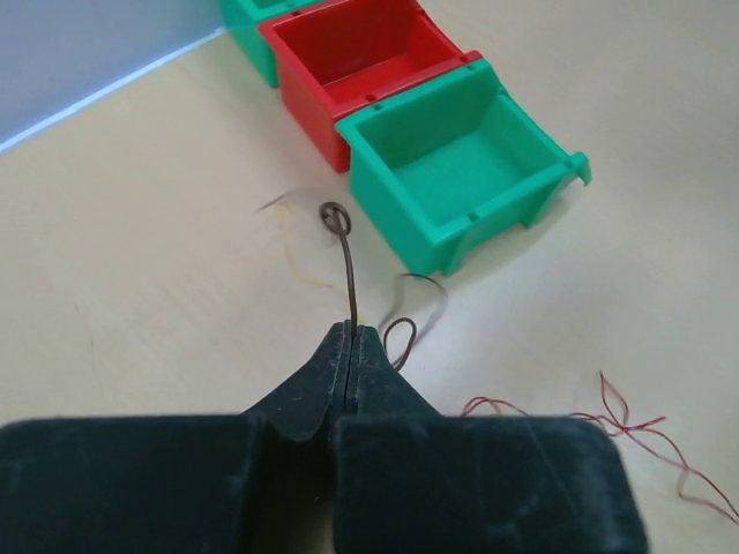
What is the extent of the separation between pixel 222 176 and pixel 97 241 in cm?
11.2

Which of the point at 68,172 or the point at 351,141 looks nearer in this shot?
the point at 351,141

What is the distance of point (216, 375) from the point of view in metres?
0.32

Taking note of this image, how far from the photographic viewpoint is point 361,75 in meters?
0.45

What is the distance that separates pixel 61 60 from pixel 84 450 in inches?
18.41

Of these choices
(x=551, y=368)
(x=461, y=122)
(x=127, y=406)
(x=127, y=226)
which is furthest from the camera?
(x=461, y=122)

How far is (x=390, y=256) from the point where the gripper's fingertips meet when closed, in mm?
220

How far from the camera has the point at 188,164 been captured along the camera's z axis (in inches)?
15.42

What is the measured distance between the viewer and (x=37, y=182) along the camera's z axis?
373mm

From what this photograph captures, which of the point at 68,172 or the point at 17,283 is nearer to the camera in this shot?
the point at 17,283

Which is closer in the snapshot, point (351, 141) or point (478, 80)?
point (351, 141)

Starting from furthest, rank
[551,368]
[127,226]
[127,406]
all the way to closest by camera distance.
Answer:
[127,226] > [551,368] > [127,406]

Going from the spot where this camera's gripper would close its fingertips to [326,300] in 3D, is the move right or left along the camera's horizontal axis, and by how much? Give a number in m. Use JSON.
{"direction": "left", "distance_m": 0.030}

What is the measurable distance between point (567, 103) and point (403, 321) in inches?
11.68

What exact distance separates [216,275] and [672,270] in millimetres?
374

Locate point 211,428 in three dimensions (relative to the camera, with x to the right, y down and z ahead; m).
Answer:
(-0.012, 0.011, 0.034)

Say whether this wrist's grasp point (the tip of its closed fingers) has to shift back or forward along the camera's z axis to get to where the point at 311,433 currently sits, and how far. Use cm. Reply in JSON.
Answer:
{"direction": "back", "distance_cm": 8.6}

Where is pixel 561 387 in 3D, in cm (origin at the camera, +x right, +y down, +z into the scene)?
(13.8, 7.6, 32.8)

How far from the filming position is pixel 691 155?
435mm

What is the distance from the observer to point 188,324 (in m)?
0.33

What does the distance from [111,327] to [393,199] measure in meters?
0.22

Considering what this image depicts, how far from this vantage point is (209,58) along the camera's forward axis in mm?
449

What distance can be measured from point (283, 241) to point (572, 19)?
43.1 centimetres

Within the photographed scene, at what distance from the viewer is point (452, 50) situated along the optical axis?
0.41 m

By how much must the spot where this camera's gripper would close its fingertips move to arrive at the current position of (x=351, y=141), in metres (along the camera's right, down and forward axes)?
(-0.009, -0.115, 0.163)

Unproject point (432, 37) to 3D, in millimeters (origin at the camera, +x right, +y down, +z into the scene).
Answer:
(56, -233, 425)

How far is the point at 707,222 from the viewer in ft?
1.32
